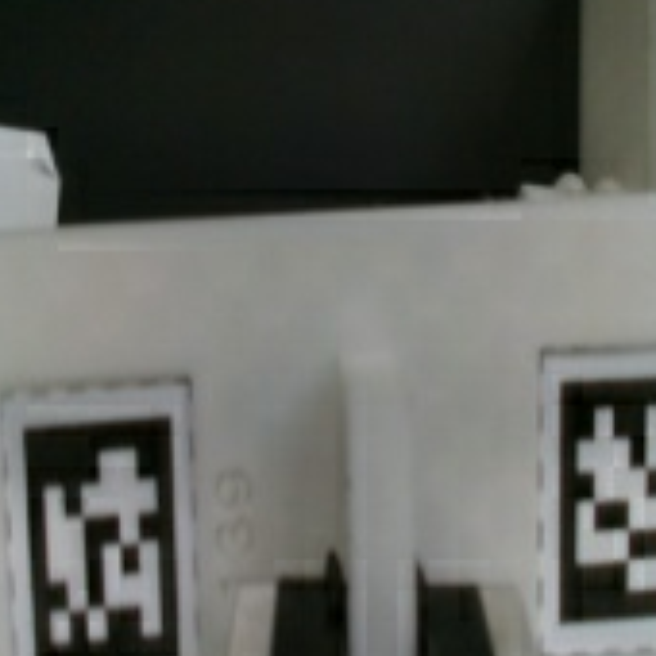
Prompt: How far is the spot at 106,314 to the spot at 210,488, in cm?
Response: 1.9 cm

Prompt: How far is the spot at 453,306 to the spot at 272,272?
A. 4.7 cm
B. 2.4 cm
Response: B

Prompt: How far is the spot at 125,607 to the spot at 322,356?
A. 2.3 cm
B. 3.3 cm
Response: B

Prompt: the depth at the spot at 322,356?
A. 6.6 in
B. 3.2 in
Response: B

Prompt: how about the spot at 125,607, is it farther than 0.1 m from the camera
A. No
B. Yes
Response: A

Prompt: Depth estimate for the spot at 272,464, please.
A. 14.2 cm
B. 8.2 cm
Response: B

